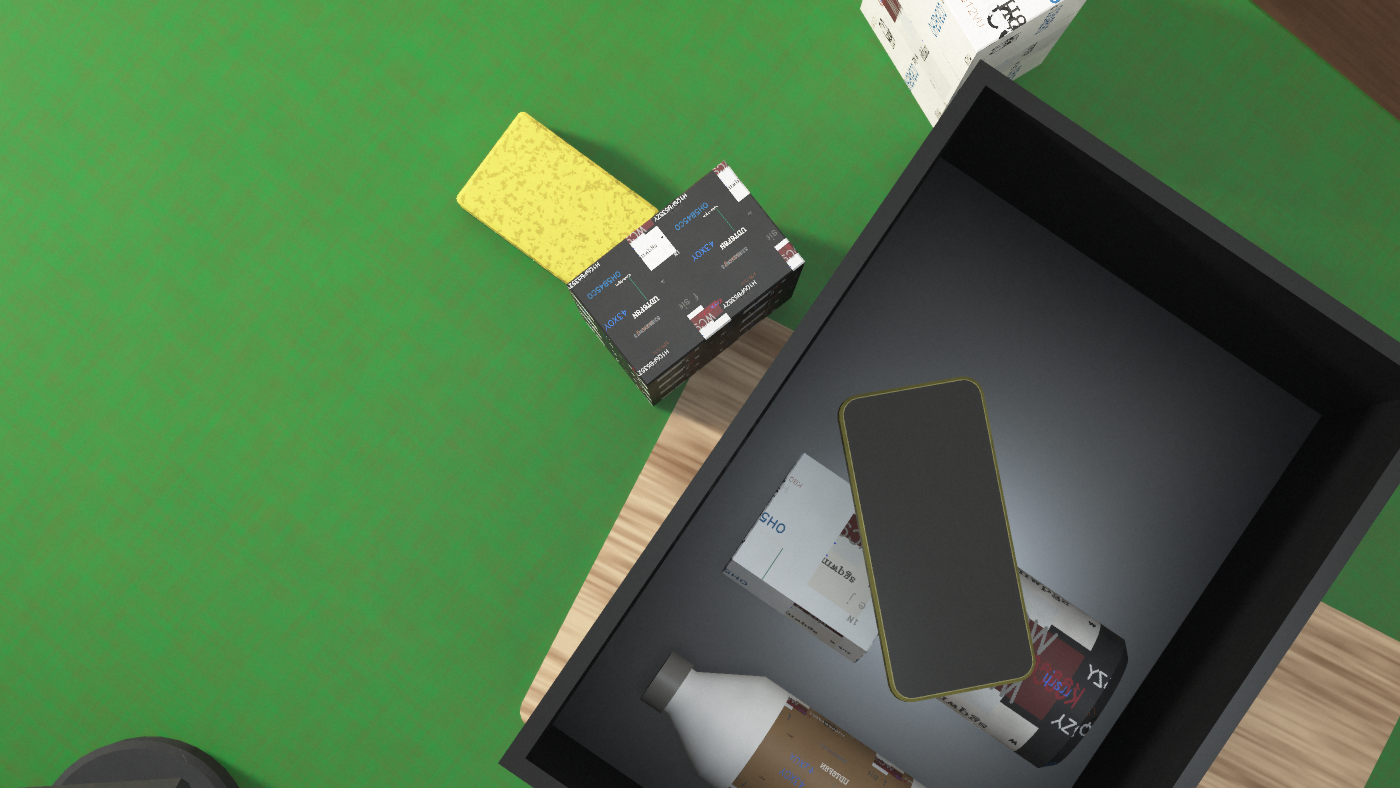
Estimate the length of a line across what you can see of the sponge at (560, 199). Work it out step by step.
Physical span ≈ 5.9 cm
Opposite edges: (522, 252), (589, 160)
Span in pixels = √((589 - 522)² + (252 - 160)²) = 114 px
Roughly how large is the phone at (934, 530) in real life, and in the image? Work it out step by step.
Physical span ≈ 15.3 cm
Opposite edges: (907, 386), (965, 691)
Span in pixels = √((965 - 907)² + (691 - 386)²) = 310 px
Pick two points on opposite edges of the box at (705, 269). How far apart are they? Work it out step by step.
Physical span ≈ 9.6 cm
Opposite edges: (607, 347), (770, 218)
Span in pixels = √((770 - 607)² + (347 - 218)²) = 208 px
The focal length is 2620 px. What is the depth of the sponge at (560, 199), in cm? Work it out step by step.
Distance = focal length × physical span / span in pixels = 2620 × 5.9 / 114 = 135.6 cm
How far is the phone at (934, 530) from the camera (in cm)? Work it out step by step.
Distance = focal length × physical span / span in pixels = 2620 × 15.3 / 310 = 129.3 cm
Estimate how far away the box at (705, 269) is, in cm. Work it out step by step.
Distance = focal length × physical span / span in pixels = 2620 × 9.6 / 208 = 120.9 cm
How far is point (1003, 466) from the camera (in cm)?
138.0
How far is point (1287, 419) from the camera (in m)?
1.381
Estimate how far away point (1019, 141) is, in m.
1.234
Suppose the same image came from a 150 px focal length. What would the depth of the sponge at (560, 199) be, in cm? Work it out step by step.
Distance = focal length × physical span / span in pixels = 150 × 5.9 / 114 = 7.8 cm
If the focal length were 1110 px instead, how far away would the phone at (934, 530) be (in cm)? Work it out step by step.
Distance = focal length × physical span / span in pixels = 1110 × 15.3 / 310 = 54.8 cm
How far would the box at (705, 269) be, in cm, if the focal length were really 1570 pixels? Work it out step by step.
Distance = focal length × physical span / span in pixels = 1570 × 9.6 / 208 = 72.5 cm
